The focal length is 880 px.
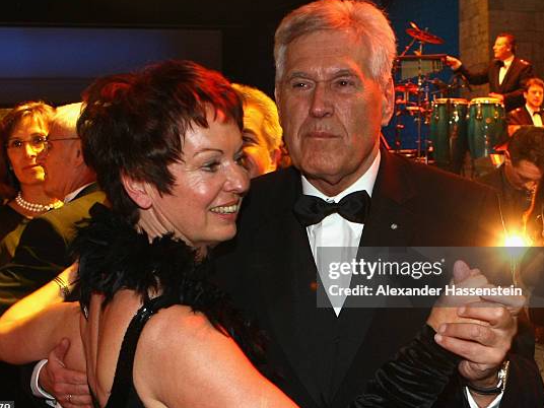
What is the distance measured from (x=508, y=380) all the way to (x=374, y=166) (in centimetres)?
74

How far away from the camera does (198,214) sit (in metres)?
1.99

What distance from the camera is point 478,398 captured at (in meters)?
2.21

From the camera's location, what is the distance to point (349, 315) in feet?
7.69

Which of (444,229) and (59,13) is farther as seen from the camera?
(59,13)

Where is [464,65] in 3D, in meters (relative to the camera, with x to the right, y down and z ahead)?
(2.69, -1.94, 12.33)

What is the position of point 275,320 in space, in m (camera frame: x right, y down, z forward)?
(0.01, 0.32, 2.40)

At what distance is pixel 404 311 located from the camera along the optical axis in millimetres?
2342

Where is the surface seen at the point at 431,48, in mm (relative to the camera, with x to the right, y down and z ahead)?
(2381, -2320, 13126)

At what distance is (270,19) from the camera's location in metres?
14.5

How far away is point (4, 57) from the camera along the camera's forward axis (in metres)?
15.7

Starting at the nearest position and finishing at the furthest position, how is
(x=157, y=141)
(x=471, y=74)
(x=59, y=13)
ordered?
(x=157, y=141), (x=471, y=74), (x=59, y=13)

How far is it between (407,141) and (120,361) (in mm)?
11429

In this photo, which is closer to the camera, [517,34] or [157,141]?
[157,141]

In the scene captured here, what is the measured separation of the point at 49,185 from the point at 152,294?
1.82 m

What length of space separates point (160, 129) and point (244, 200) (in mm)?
771

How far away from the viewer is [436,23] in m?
13.0

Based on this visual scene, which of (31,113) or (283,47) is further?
(31,113)

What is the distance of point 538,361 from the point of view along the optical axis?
3947mm

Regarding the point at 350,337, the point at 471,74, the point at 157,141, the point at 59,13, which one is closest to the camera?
the point at 157,141

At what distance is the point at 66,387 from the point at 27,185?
2046 mm

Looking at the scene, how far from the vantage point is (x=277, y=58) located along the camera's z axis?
2661 millimetres

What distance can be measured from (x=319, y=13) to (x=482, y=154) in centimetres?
827
